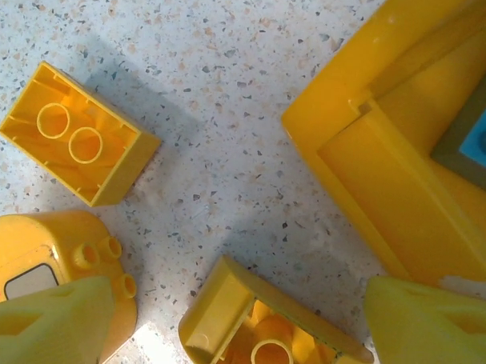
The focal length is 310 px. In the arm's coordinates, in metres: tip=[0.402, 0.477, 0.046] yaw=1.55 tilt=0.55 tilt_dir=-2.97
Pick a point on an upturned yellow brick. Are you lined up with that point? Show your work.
Upturned yellow brick: pixel (265, 326)
Where the gripper would land: (240, 282)
Gap right in the picture ≈ 0.007 m
Gap up in the picture ≈ -0.015 m
Picture right, in the arm's axes = (cos(yaw), sin(yaw)) = (cos(1.55), sin(1.55)) = (0.021, 1.000)
Picture up, in the arm's axes = (-sin(yaw), cos(yaw)) = (-1.000, 0.021)
Move = gap right * picture right + gap up * picture up = 0.007 * (0.021, 1.000) + (-0.015) * (-1.000, 0.021) = (0.015, 0.007) m
Goal = tip + move = (0.402, 0.477) + (0.015, 0.007) = (0.417, 0.484) m
Distance to move = sqrt(0.015^2 + 0.007^2) = 0.017 m
Lined up (within 0.02 m)? 0.017 < 0.02, so yes
